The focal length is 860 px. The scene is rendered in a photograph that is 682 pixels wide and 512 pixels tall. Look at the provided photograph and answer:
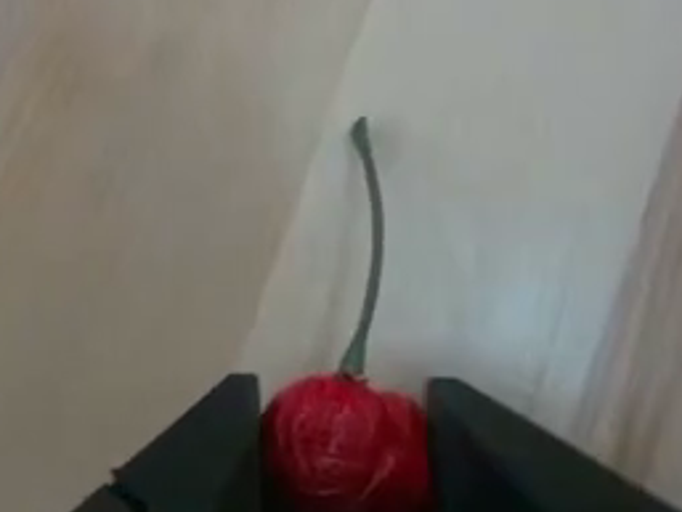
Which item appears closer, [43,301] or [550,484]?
[550,484]

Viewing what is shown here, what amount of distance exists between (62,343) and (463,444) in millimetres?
55

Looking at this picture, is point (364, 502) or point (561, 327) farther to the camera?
point (561, 327)

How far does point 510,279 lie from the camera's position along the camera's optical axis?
117 mm

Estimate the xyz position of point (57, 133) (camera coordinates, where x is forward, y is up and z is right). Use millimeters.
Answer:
(114, 17, -39)

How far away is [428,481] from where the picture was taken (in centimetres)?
10.1

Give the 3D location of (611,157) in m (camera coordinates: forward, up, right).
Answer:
(0.119, 0.013, 0.036)

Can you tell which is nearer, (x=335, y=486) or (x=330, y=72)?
(x=335, y=486)

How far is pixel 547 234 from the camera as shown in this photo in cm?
11.8

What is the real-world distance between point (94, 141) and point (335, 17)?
0.04m

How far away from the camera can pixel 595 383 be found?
117mm

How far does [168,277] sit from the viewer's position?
0.11 m

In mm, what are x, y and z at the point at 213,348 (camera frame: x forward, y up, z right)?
(114, -12, -17)

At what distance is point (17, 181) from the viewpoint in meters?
0.11

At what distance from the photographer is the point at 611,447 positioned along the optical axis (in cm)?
11.7

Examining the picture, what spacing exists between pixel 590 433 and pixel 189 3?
7.9cm

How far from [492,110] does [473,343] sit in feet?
0.10

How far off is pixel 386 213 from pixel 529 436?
39mm

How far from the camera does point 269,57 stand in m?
0.12

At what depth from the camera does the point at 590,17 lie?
0.12 meters

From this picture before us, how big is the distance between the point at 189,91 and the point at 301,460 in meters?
0.05
